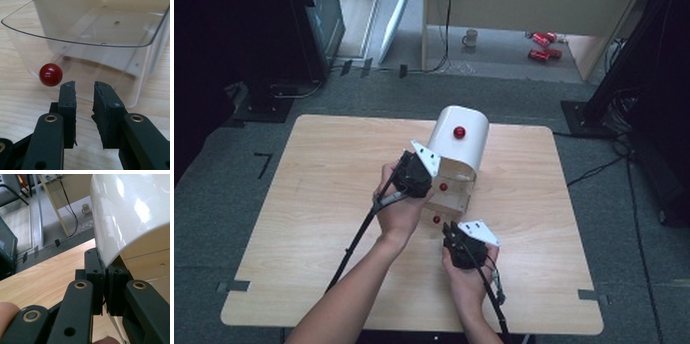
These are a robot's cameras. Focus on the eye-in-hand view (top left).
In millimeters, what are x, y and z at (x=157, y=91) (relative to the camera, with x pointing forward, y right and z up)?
(161, 72, -7)

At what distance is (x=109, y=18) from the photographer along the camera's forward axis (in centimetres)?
27.6

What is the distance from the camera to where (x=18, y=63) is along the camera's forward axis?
221mm

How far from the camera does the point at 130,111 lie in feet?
0.479

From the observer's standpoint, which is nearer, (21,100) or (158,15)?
(21,100)

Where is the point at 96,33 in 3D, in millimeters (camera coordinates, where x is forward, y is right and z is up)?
(252, 17, 83)

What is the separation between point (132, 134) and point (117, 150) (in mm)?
72

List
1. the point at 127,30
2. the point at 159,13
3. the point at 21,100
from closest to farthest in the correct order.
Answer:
the point at 21,100 < the point at 127,30 < the point at 159,13

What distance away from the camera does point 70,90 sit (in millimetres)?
90

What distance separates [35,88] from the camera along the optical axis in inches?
7.22

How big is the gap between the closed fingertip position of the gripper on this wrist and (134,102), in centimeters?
5.7

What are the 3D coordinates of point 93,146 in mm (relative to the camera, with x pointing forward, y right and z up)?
(132, 7, -52)

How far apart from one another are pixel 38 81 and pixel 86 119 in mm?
82

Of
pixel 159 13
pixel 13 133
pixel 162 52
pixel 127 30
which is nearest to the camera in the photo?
pixel 13 133

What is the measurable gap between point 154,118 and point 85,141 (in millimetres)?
64

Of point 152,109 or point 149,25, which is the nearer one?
point 152,109

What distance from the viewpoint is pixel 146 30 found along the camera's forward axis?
24.1cm

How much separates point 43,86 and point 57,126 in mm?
127

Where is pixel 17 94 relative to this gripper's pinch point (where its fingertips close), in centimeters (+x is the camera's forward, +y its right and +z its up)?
(6.7, -8.1, -0.5)

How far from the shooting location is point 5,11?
370 millimetres

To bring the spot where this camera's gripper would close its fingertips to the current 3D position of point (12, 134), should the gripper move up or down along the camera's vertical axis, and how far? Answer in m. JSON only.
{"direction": "down", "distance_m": 0.043}

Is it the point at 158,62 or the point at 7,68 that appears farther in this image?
the point at 7,68

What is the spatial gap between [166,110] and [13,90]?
16.9 cm

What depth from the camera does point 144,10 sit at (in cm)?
27.5

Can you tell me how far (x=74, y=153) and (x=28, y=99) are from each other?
3.26 inches

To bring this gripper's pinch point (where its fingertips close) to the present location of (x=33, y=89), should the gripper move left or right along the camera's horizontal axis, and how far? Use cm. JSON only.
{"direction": "left", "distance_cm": 6.2}

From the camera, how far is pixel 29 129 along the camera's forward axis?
148 millimetres
